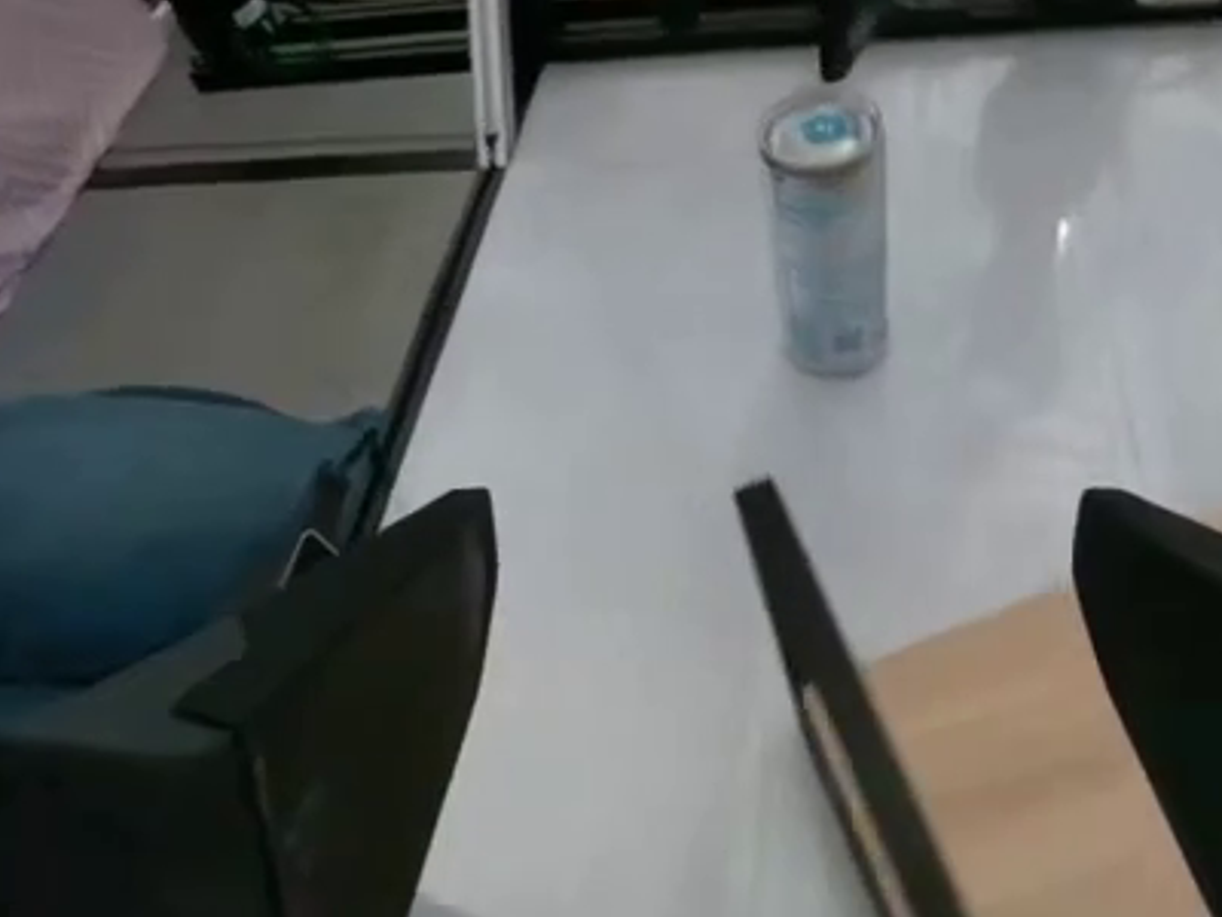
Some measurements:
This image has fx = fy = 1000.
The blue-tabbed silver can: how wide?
4.7 centimeters, roughly.
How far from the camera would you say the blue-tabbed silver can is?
Estimated at 40.6 centimeters.
